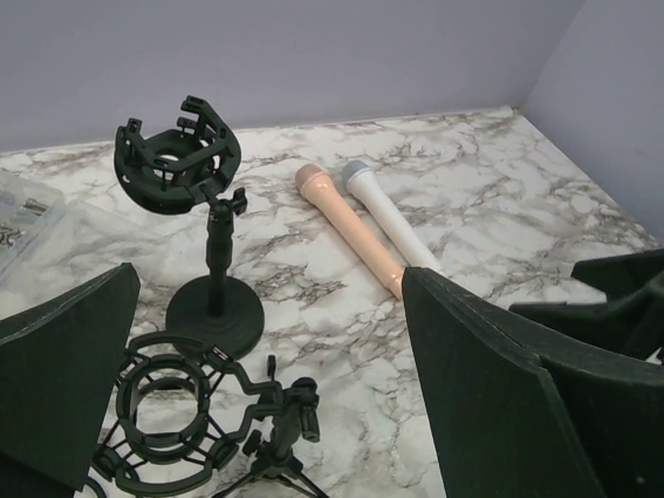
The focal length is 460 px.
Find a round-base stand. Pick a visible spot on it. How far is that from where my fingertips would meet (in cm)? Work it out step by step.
Where the fingertips would meet: pixel (272, 280), depth ≈ 14.9 cm
Round-base stand: pixel (233, 328), depth ≈ 49.8 cm
Ahead = object depth - fingertip depth = 49.8 - 14.9 = 34.9 cm
Right of the fingertips ≈ -5.7 cm
Down from the fingertips ≈ 9.7 cm
Total distance = sqrt(ahead^2 + right^2 + down^2) = sqrt(34.9^2 + (-5.7)^2 + 9.7^2) = 36.7 cm
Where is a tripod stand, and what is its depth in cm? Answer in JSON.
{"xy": [274, 463], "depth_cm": 36.2}
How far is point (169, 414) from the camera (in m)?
0.443
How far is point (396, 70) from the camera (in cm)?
79.9
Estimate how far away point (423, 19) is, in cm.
74.0
